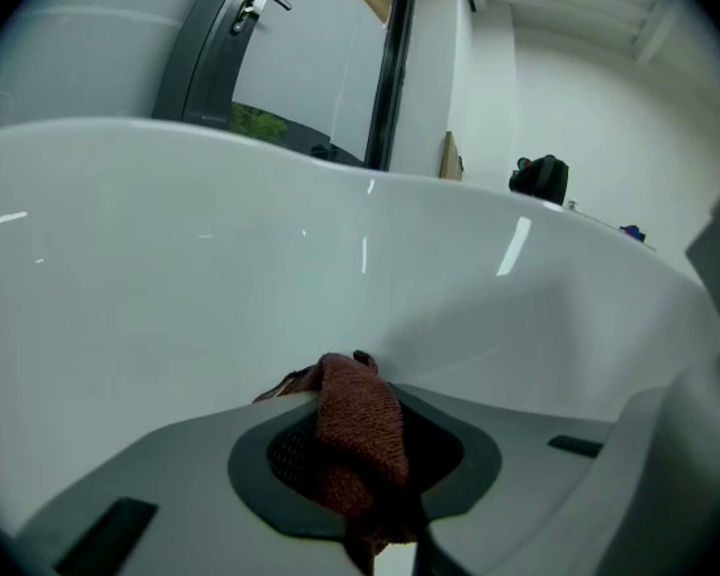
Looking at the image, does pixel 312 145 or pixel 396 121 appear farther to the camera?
pixel 396 121

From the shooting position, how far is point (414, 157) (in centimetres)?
84.0

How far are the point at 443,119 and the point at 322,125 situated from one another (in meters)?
0.57

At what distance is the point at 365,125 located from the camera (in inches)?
29.71

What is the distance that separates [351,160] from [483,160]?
3.318ft

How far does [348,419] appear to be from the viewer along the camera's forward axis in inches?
2.73

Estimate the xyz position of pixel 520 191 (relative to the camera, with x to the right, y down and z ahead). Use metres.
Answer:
(0.977, -0.592, 0.945)

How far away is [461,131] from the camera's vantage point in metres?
0.94

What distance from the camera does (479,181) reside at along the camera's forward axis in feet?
3.84

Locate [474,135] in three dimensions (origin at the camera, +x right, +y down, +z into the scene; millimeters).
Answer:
(800, -1072, 1071)

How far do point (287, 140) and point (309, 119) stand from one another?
12.2cm

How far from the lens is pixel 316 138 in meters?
0.60

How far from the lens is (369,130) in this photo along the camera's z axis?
0.79 m

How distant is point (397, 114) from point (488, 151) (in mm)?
760

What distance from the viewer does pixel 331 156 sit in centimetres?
69.3
